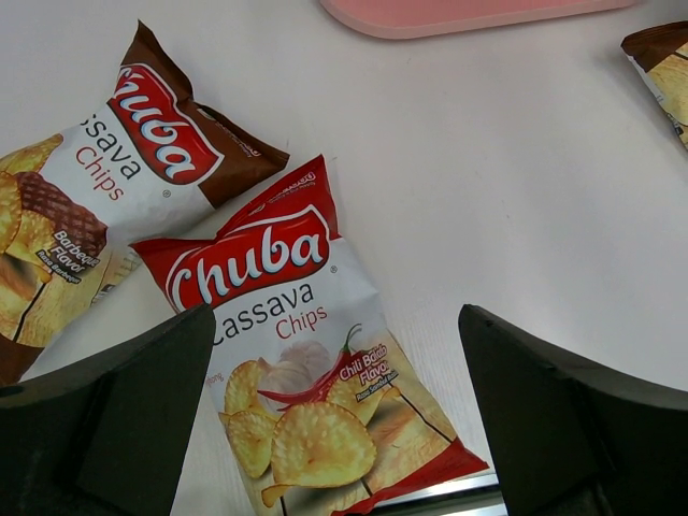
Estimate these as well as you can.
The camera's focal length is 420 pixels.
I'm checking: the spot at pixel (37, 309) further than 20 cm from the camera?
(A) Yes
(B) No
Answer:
(A) Yes
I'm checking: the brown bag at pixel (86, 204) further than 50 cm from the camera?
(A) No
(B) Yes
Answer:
(A) No
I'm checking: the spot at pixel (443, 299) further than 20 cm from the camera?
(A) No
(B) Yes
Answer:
(B) Yes
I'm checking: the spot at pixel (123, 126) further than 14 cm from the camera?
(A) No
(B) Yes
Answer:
(B) Yes
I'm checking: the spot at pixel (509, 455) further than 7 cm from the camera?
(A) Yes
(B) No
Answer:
(A) Yes
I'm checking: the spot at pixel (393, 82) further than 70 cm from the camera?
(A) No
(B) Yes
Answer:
(A) No
